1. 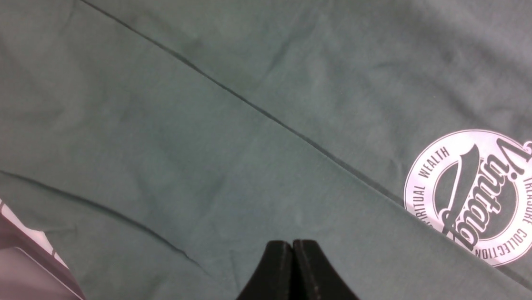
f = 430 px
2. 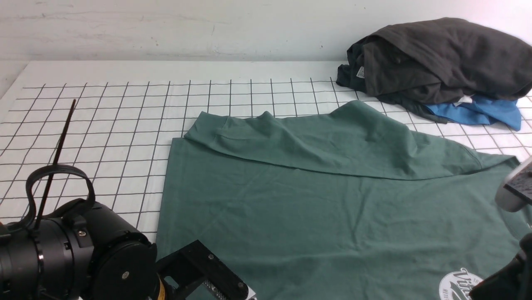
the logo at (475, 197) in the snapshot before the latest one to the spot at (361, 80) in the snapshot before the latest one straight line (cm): 10
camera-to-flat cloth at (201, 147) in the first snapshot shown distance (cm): 27
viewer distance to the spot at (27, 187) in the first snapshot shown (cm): 29
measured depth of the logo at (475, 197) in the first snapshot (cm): 25
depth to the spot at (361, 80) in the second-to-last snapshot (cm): 26
